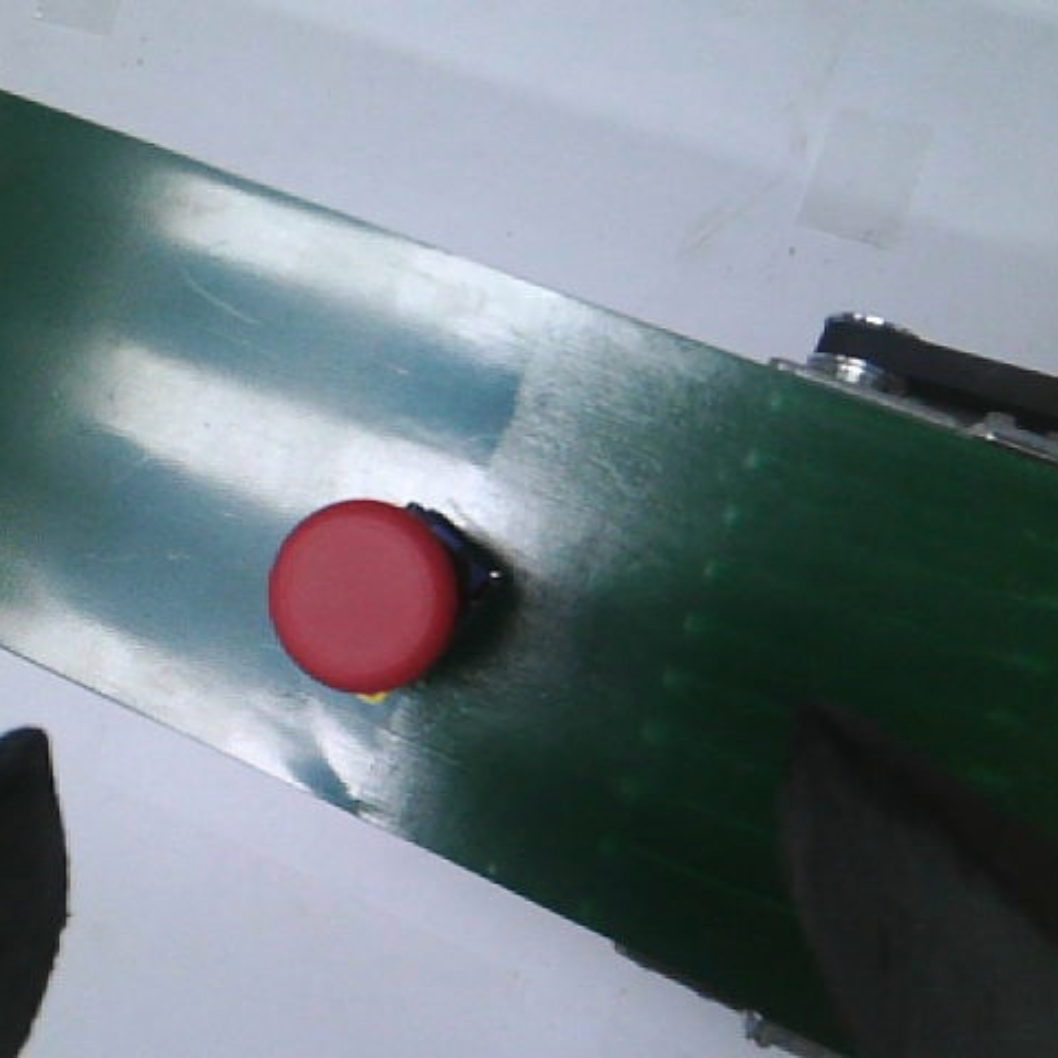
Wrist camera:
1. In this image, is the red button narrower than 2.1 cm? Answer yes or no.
no
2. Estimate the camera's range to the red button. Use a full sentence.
Measured from the camera, the red button is 17.9 cm away.
